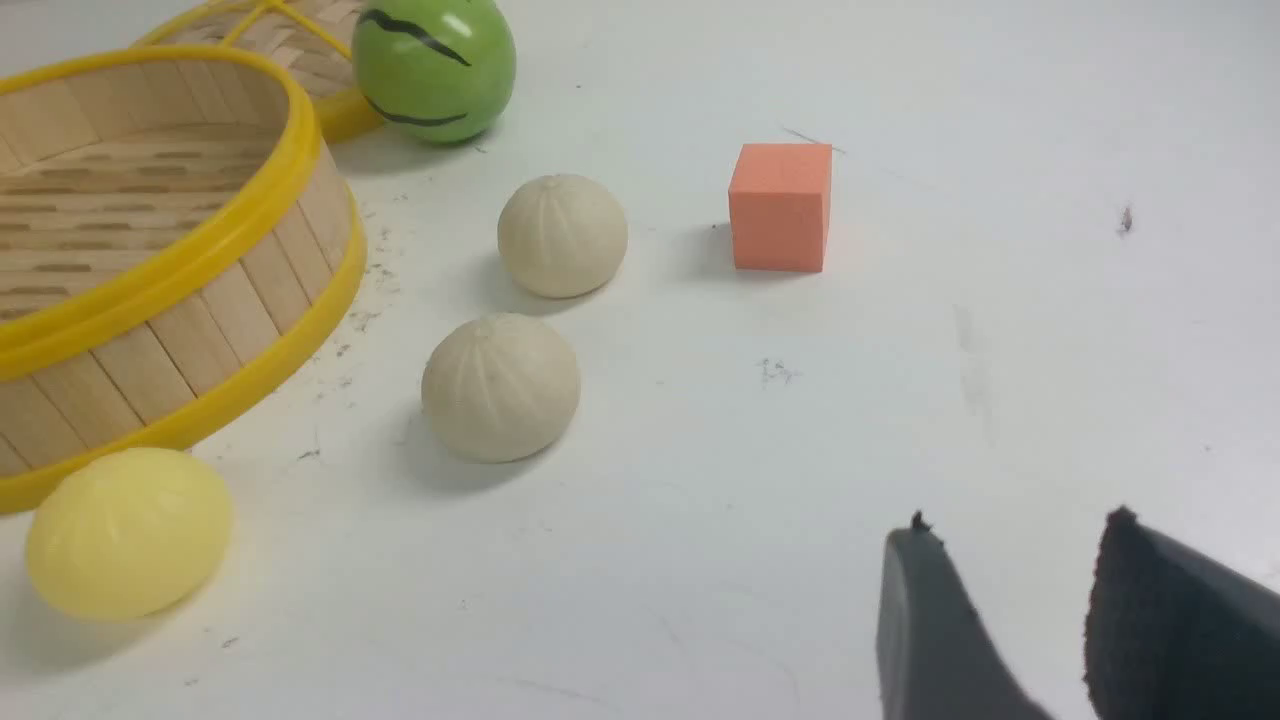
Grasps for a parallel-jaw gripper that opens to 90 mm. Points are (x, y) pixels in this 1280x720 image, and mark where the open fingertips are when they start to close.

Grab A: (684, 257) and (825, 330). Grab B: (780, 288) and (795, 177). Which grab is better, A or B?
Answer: B

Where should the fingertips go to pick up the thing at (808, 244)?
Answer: [[712, 227], [859, 230]]

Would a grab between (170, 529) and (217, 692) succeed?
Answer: No

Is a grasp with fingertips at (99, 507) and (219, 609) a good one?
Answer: Yes

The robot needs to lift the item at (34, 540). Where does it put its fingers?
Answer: [[28, 659], [246, 455]]

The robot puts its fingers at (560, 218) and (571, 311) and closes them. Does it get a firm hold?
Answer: Yes

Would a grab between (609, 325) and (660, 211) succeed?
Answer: No

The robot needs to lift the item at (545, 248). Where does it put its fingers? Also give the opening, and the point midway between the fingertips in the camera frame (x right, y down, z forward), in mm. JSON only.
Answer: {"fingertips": [[477, 274], [657, 232]], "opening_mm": 73, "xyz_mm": [-36, -49, 358]}

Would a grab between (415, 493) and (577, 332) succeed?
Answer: Yes

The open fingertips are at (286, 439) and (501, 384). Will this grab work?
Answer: No

